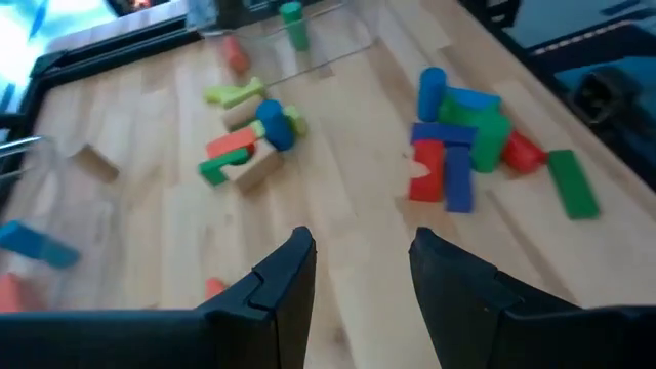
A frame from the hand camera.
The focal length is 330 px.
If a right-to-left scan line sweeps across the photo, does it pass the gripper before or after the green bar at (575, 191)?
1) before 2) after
2)
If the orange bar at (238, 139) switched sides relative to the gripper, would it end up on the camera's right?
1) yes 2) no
1)
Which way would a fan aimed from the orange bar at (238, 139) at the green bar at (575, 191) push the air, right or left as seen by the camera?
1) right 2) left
1)
